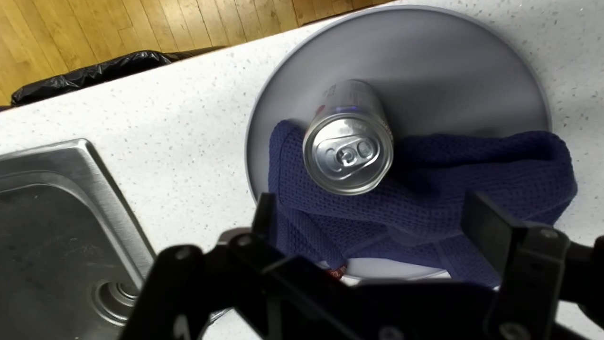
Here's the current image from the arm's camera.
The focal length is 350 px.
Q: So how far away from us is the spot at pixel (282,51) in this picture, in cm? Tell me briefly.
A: It's roughly 29.1 cm from the lens.
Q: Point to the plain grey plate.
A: (449,70)
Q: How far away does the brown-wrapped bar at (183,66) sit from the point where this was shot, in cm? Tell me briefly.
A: The camera can't see the brown-wrapped bar from here.
